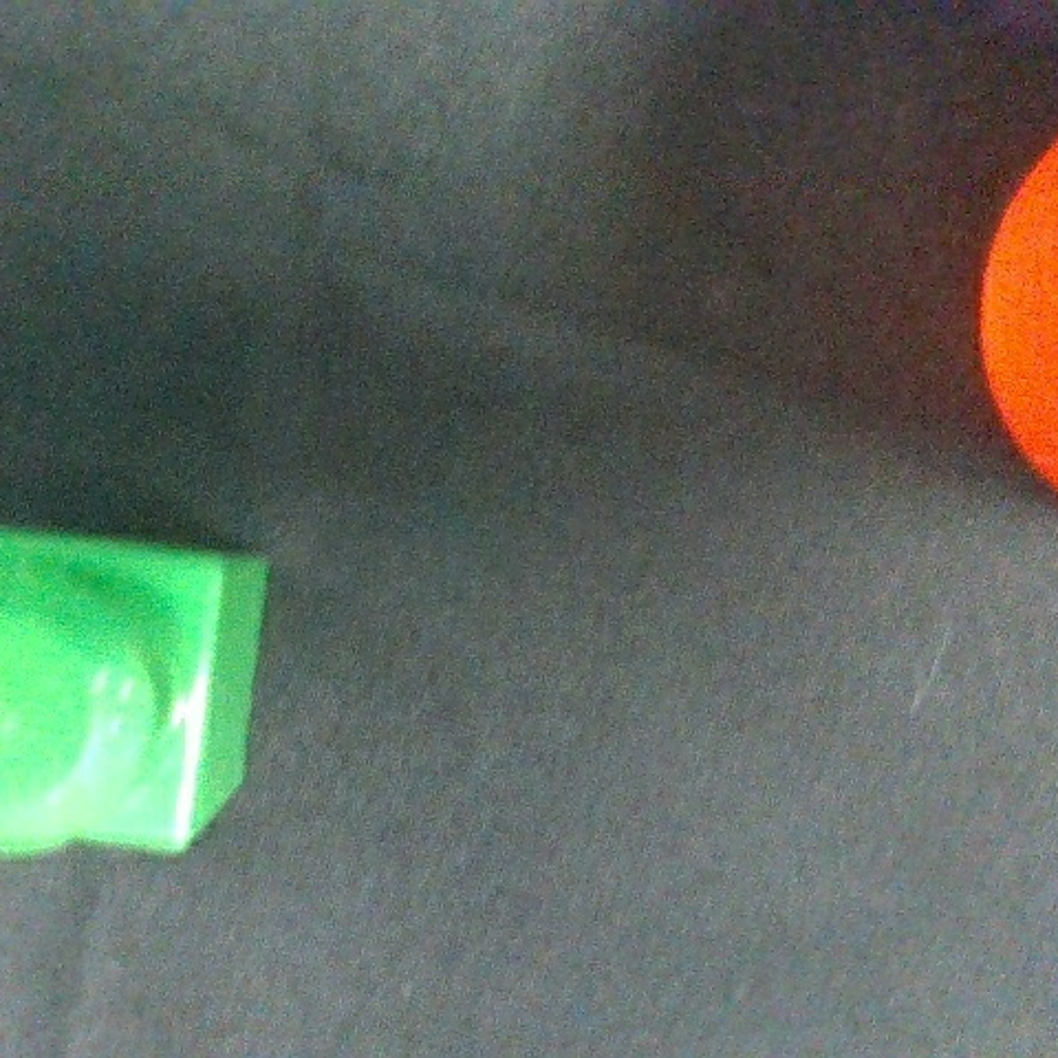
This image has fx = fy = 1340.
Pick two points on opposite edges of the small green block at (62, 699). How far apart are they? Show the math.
Actual span ≈ 3.3 cm
Edges: (44, 852), (82, 539)
Span in pixels = sqrt((82 - 44)^2 + (852 - 539)^2) = 315 px
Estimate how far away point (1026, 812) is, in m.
0.18
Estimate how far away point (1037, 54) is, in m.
0.18
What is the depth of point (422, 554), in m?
0.18
